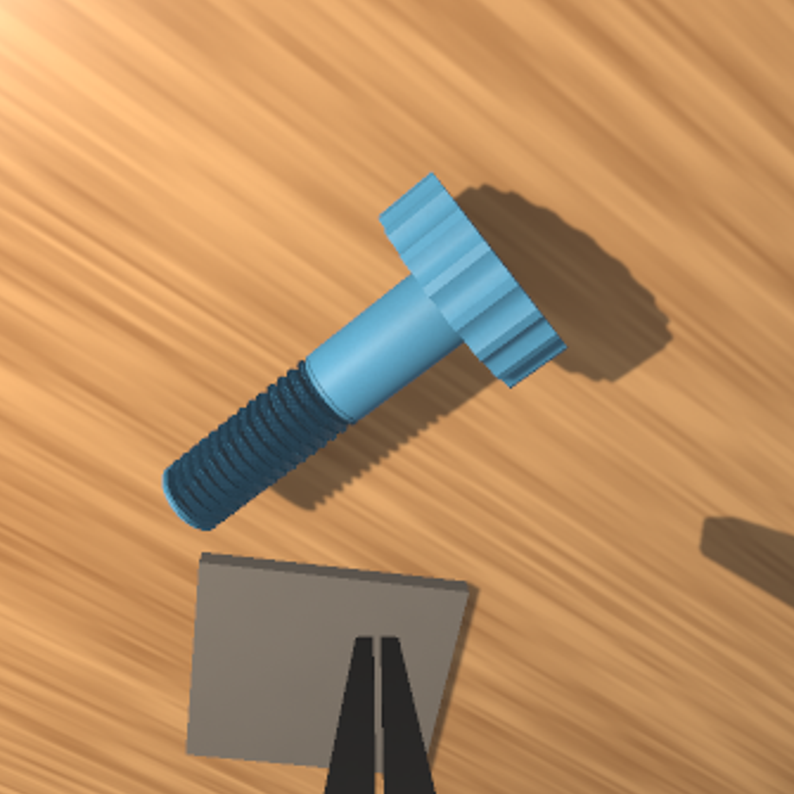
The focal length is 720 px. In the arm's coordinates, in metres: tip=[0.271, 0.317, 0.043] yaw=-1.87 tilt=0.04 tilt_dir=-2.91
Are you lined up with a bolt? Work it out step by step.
Bolt: pixel (373, 359)
Going straight down, the gripper lands at: (364, 375)
Offset right in the image ≈ 0.002 m
Offset up in the image ≈ 0.018 m
Image right, in the arm's axes = (cos(yaw), sin(yaw)) = (cos(-1.87), sin(-1.87)) = (-0.295, -0.956)
Image up, in the arm's axes = (-sin(yaw), cos(yaw)) = (0.956, -0.295)
Move = offset right × image right + offset up × image up = 0.002 × (-0.295, -0.956) + 0.018 × (0.956, -0.295) = (0.017, -0.007) m
Target = tip + move = (0.271, 0.317) + (0.017, -0.007) = (0.288, 0.310) m
Length of the move = √(0.017² + (-0.007)²) = 0.018 m
Lined up (within 0.02 m)? 0.018 < 0.02, so yes
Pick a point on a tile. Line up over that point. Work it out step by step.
Tile: pixel (302, 650)
Going straight down, the gripper lands at: (364, 375)
Offset right in the image ≈ -0.022 m
Offset up in the image ≈ -0.091 m
Image right, in the arm's axes = (cos(yaw), sin(yaw)) = (cos(-1.87), sin(-1.87)) = (-0.295, -0.956)
Image up, in the arm's axes = (-sin(yaw), cos(yaw)) = (0.956, -0.295)
Move = offset right × image right + offset up × image up = -0.022 × (-0.295, -0.956) + (-0.091) × (0.956, -0.295) = (-0.081, 0.048) m
Target = tip + move = (0.271, 0.317) + (-0.081, 0.048) = (0.190, 0.365) m
Length of the move = √((-0.081)² + 0.048²) = 0.094 m
Lined up to begin with (within 0.02 m)? 0.094 ≥ 0.02, so no
